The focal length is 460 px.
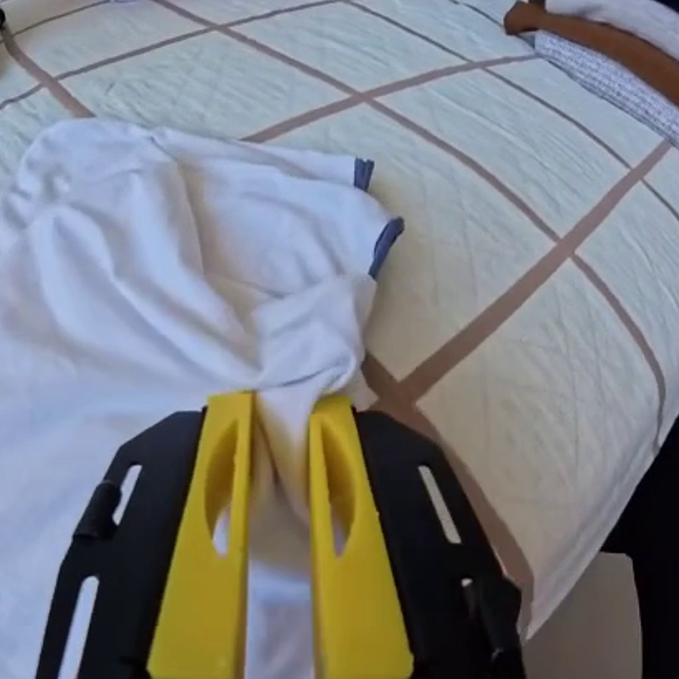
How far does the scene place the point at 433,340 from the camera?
0.819 feet

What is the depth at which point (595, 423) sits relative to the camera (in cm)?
25.9

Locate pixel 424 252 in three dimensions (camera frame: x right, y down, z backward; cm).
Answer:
(5.3, -5.4, -28.4)

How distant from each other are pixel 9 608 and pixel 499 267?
0.325 meters

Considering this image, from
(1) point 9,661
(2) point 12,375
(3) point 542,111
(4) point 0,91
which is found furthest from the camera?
(3) point 542,111

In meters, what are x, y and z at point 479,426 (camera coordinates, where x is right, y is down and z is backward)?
(0.072, 0.042, -0.229)

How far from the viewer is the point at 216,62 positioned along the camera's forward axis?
0.391 meters

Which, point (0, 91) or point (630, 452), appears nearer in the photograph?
point (630, 452)

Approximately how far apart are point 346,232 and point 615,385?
0.197m

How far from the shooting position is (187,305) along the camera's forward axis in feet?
0.693

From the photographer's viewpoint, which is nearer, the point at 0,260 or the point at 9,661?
the point at 9,661

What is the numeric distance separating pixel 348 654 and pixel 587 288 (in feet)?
1.027

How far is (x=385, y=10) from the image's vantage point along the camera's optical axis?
530mm

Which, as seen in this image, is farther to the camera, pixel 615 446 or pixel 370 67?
pixel 370 67

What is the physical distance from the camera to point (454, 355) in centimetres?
24.8

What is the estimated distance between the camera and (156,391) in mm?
192

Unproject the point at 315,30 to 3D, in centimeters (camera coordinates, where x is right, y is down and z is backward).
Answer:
(-1.5, -34.4, -46.0)

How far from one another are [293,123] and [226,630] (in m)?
0.354

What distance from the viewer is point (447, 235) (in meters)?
0.298

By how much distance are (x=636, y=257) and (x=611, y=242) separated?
1.07 inches

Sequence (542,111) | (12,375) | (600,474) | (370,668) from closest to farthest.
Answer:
(370,668) < (12,375) < (600,474) < (542,111)

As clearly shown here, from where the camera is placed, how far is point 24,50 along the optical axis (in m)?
0.391

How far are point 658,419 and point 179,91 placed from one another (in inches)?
18.17
